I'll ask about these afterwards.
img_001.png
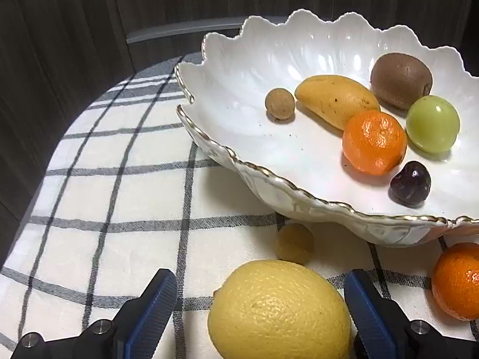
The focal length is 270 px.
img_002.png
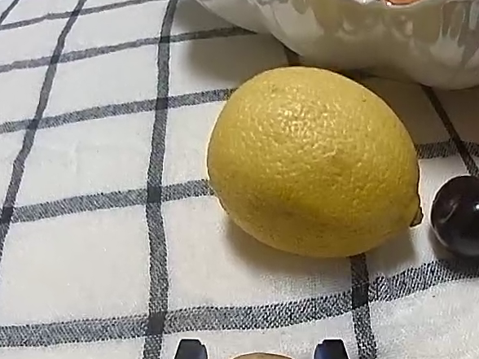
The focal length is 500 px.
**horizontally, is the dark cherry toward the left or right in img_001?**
right

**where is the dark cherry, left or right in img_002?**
right

